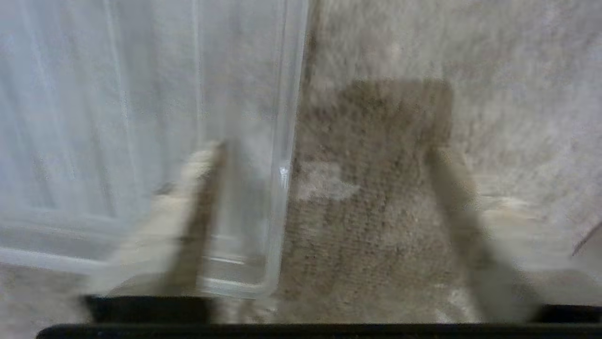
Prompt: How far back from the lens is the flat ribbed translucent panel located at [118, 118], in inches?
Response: roughly 5.4 in

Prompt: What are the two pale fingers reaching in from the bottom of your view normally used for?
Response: Gripping and picking up objects

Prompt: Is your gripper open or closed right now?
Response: It is open, with its two fingers spread well apart.

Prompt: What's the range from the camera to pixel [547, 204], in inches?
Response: roughly 5.4 in

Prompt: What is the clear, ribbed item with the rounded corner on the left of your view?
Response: It looks like a clear plastic tray or lid.

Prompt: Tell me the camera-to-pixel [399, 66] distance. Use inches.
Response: roughly 4.5 in

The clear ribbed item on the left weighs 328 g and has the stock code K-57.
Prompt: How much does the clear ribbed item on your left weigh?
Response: 328 g

